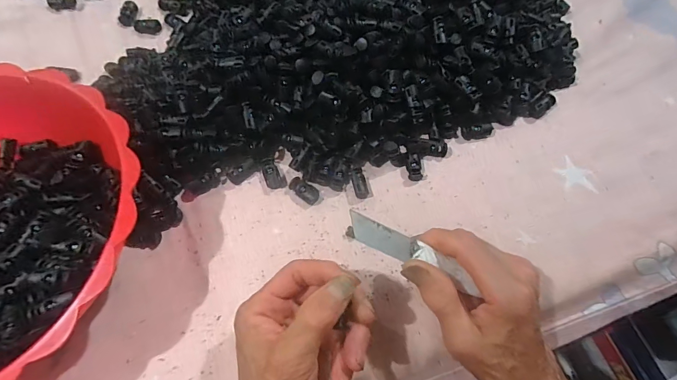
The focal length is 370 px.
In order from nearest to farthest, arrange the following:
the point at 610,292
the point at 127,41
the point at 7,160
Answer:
the point at 610,292
the point at 7,160
the point at 127,41

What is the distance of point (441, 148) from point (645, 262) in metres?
0.188

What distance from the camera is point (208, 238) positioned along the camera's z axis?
1.039 ft

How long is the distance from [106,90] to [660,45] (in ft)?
1.816

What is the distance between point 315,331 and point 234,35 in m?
0.264

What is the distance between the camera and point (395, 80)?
1.030 feet

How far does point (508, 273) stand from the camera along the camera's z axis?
22.5cm

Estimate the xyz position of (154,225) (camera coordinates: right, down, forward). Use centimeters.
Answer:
(-15.4, 3.0, 32.0)

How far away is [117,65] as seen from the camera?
0.379 metres

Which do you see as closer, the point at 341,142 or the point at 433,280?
the point at 433,280

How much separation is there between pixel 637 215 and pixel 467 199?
0.465 ft

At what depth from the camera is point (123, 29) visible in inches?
15.98

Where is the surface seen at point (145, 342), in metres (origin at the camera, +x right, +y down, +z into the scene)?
(-0.145, 0.116, 0.290)

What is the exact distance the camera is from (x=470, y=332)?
0.737 feet

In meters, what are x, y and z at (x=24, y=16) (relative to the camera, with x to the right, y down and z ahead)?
(-0.338, -0.188, 0.416)

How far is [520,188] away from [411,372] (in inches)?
7.10

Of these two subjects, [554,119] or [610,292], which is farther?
[554,119]

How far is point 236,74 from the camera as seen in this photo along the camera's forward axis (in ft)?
1.032

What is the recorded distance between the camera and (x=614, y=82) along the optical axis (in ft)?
1.160

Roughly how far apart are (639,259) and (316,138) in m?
0.284

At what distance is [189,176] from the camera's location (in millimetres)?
329

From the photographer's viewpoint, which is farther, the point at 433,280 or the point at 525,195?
the point at 525,195

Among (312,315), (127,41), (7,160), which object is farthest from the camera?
(127,41)
